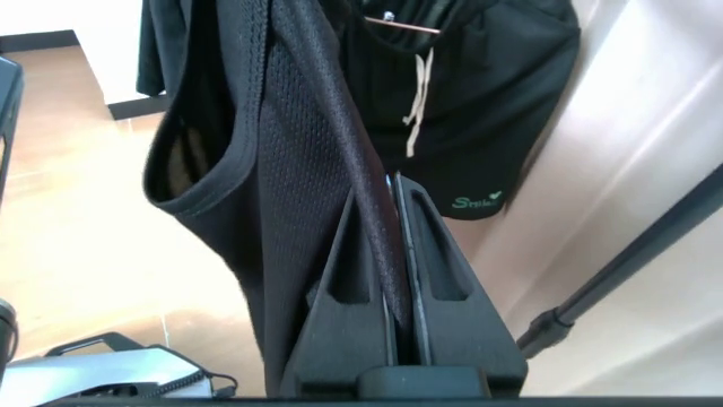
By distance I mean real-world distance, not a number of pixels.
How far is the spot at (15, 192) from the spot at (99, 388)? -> About 946 mm.
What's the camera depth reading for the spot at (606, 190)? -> Maybe 564 mm.
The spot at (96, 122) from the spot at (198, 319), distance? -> Somewhere around 1049 mm.
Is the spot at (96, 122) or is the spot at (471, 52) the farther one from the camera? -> That would be the spot at (96, 122).
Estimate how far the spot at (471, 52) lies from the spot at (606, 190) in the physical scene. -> They're about 308 mm apart.
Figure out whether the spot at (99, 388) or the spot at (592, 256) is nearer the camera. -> The spot at (592, 256) is closest.
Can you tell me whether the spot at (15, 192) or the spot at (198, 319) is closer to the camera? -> Looks like the spot at (198, 319).
